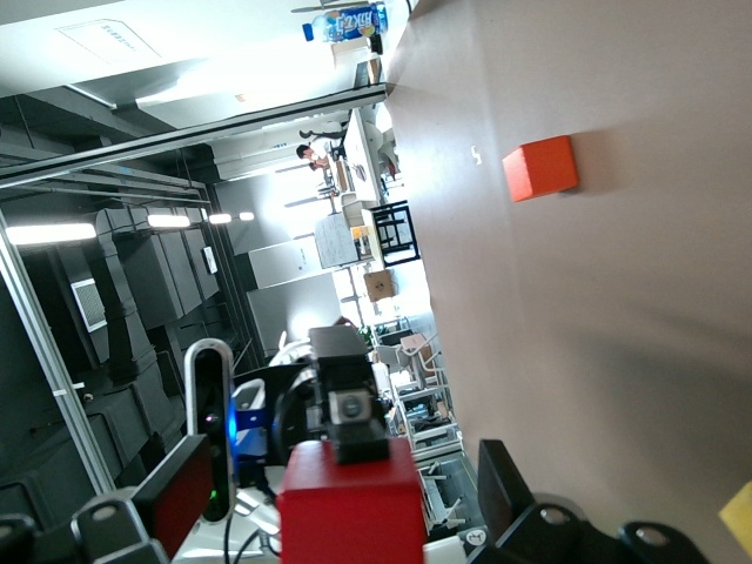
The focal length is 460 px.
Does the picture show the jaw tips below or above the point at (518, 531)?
above
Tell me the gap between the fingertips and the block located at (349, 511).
about 2.1 centimeters
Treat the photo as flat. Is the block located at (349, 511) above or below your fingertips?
below
